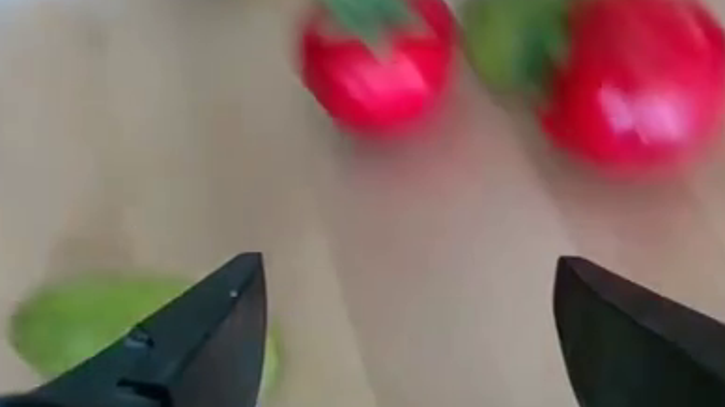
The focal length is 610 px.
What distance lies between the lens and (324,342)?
0.814ft

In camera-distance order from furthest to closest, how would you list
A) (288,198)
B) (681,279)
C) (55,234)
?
(55,234)
(288,198)
(681,279)

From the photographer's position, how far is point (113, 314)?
23.0 centimetres

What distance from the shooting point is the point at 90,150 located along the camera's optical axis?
1.064ft

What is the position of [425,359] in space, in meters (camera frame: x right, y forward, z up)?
(0.024, 0.234, -0.059)

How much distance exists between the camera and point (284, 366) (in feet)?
0.82

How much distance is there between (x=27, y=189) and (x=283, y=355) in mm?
180

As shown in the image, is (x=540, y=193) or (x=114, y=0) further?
(x=114, y=0)

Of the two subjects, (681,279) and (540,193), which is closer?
(681,279)

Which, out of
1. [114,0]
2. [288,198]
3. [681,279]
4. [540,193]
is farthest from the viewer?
[114,0]

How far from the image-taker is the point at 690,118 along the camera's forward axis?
0.20 m

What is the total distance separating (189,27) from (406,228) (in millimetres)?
179

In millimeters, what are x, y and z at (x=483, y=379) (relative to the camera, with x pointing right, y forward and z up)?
(44, 226, -65)

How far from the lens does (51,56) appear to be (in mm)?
363

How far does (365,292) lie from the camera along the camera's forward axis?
0.25 metres

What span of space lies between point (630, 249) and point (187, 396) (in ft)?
0.67

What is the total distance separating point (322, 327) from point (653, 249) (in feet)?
0.43

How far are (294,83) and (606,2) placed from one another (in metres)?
0.15

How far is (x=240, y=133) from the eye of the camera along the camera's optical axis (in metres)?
0.30

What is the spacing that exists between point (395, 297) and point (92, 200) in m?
0.17

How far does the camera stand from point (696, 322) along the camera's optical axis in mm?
82

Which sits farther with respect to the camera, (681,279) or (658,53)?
(681,279)

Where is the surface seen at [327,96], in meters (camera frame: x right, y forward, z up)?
(-0.014, 0.241, 0.043)
